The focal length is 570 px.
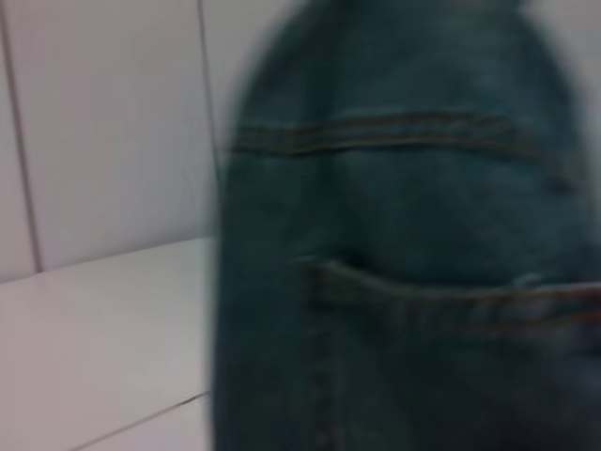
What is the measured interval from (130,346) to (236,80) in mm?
689

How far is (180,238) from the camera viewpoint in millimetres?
1135

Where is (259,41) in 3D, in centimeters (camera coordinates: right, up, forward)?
(-6.4, 34.5, 105.9)

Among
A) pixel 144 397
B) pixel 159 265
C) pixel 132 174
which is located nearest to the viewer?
pixel 144 397

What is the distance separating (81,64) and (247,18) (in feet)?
1.019

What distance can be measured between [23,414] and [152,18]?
0.821m

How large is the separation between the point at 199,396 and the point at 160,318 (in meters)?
0.214

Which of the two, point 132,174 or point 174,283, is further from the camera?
point 132,174

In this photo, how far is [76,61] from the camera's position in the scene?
0.963 meters

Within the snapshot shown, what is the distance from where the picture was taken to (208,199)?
3.888ft

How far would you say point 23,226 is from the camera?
914 mm

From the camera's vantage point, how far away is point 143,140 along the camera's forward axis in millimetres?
1061

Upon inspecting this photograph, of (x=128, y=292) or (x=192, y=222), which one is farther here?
(x=192, y=222)

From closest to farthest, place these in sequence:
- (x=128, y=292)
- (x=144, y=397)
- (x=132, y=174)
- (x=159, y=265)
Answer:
(x=144, y=397) → (x=128, y=292) → (x=159, y=265) → (x=132, y=174)

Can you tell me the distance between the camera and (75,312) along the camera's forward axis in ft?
2.288

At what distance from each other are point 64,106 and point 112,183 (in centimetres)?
15.0

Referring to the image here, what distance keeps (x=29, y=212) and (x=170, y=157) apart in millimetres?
285

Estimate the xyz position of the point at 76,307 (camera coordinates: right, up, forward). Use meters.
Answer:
(-0.270, -0.098, 0.716)

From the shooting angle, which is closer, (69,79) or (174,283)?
(174,283)

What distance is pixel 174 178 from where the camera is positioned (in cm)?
111.8

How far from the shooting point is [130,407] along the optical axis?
0.435m

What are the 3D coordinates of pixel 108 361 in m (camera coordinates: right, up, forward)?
(-0.171, -0.122, 0.530)

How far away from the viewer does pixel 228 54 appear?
1.120m
